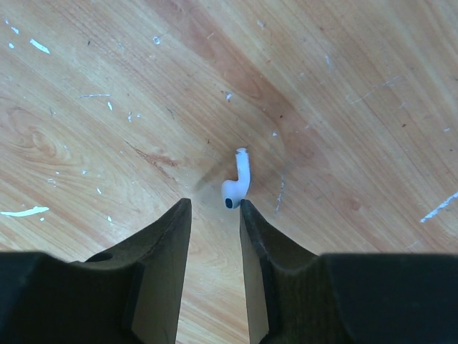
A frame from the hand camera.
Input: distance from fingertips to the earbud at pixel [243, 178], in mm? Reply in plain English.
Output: The gap from the gripper tips to the earbud at pixel [243, 178] is around 22mm.
